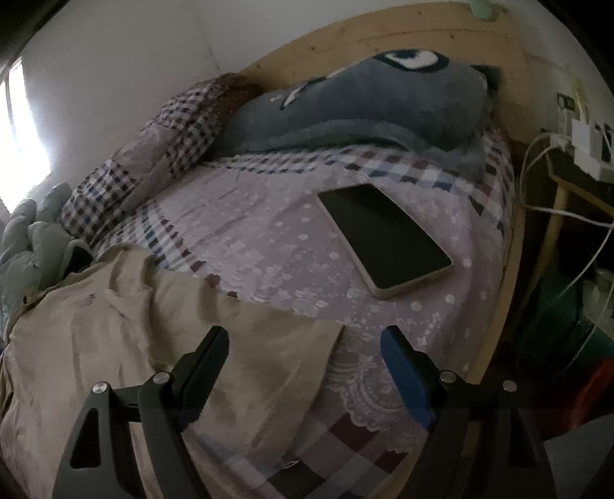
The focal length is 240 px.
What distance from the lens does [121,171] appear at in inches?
25.31

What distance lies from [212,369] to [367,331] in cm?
10.9

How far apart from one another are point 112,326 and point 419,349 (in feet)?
1.109

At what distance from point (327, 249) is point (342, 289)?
5.4 cm

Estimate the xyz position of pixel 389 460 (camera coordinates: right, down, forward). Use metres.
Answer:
(0.050, 0.123, 0.092)

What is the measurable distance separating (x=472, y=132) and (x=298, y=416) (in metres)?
0.432

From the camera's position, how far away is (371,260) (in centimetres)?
20.1

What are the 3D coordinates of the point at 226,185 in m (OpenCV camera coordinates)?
(-0.196, -0.159, 0.547)

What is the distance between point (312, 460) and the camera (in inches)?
3.80

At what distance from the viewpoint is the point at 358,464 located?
0.094m

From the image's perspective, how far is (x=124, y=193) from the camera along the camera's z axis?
25.53 inches

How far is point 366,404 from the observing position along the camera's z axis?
0.118m

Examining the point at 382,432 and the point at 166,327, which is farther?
the point at 166,327

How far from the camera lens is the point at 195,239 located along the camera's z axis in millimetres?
361

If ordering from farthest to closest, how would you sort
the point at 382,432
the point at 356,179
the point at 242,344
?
the point at 356,179 → the point at 242,344 → the point at 382,432

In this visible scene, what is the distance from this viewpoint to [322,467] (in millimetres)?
93

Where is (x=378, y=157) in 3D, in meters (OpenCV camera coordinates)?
(0.118, -0.155, 0.363)

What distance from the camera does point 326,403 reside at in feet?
0.402

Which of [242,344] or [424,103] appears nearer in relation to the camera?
[242,344]

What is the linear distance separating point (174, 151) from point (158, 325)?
804 millimetres

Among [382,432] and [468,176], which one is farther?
[468,176]

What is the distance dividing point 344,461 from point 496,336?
19.9cm

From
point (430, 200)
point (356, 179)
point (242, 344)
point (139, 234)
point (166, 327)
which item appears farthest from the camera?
point (139, 234)
